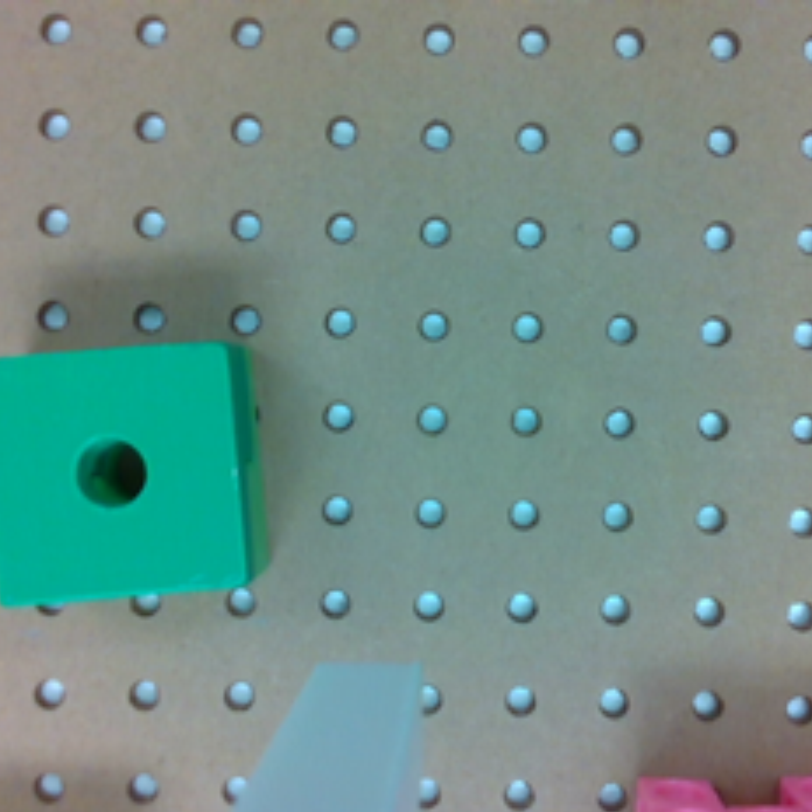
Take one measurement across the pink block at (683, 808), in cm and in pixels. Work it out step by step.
Actual size ≈ 2.1 cm
Edges: (638, 808), (722, 808)
Size in pixels = 722 - 638 = 84 px
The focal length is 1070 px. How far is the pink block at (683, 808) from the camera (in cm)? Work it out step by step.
Distance from the camera = focal length × actual size / size in pixels = 1070 × 2.1 / 84 = 26.8 cm
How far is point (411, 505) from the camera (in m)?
0.291
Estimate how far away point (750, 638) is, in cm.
29.3
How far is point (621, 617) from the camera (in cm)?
29.4
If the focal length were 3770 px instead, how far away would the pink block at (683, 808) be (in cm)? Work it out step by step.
Distance from the camera = focal length × actual size / size in pixels = 3770 × 2.1 / 84 = 94.2 cm
